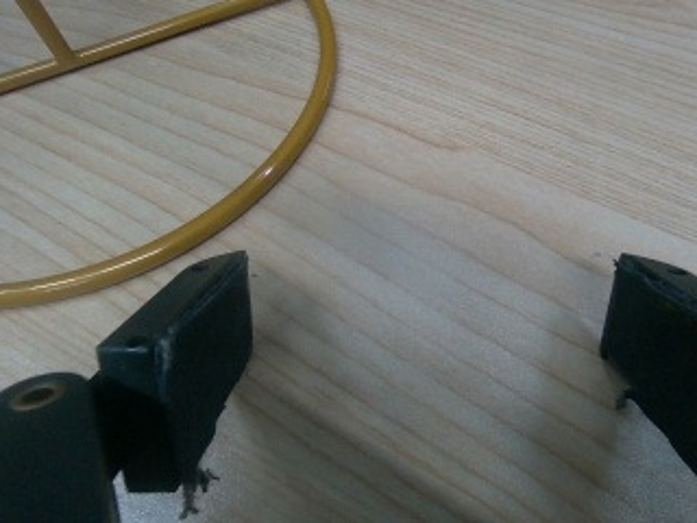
farther from camera (the spot at pixel (109, 365) vs the spot at pixel (510, 439)) - The spot at pixel (510, 439).
farthest of the spot at pixel (297, 125) and the spot at pixel (229, 484) - The spot at pixel (297, 125).
d(the spot at pixel (451, 358), the spot at pixel (297, 125)) - 9.5 cm.
camera depth of the spot at pixel (144, 147) - 17.5 cm.
range to the spot at pixel (347, 367) - 12.6 cm.
